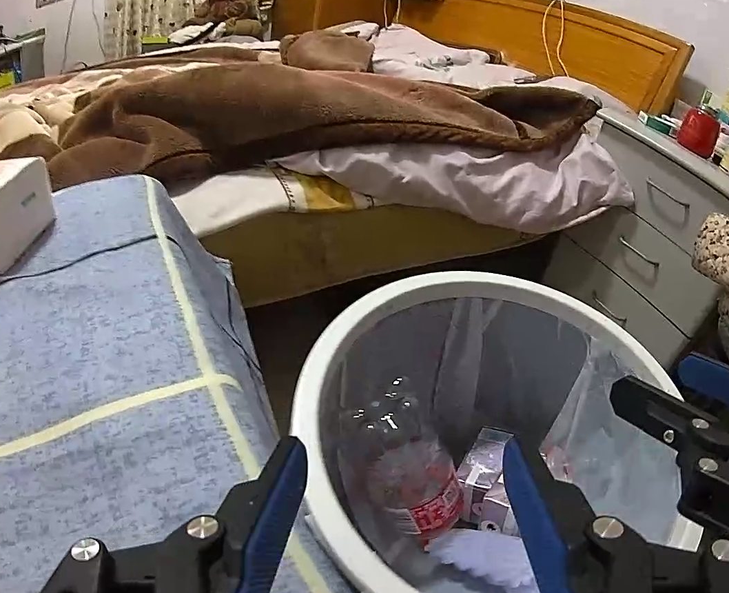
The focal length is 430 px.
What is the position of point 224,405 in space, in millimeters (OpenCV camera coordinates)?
(-70, 52, 197)

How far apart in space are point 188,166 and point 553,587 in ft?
2.18

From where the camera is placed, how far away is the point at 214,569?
0.214 ft

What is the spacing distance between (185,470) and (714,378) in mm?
260

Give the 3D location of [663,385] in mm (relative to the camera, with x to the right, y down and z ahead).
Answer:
(194, 55, 222)

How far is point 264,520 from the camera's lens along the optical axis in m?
0.08

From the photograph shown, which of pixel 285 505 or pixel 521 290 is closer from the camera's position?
pixel 285 505

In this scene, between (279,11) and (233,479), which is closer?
(233,479)

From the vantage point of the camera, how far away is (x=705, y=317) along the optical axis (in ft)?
1.94

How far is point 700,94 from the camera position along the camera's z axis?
80.0 cm

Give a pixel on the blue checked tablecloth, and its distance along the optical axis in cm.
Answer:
[120, 356], 21.1 cm

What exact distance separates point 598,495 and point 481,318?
160 millimetres

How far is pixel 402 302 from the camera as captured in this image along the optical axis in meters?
0.27

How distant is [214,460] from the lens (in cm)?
17.3

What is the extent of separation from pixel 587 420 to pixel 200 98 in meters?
0.66

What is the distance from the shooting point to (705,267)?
0.47m

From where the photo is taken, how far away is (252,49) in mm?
1359

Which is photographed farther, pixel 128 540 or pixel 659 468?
pixel 659 468
